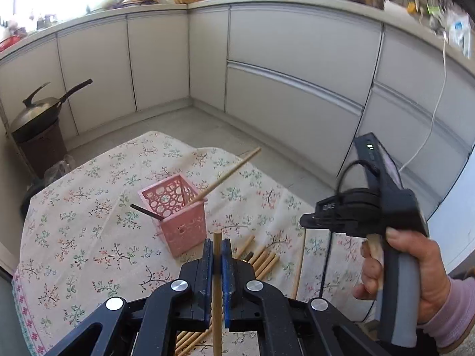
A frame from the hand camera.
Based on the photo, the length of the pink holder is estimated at 11.9 centimeters.
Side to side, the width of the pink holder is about 7.1 centimeters.
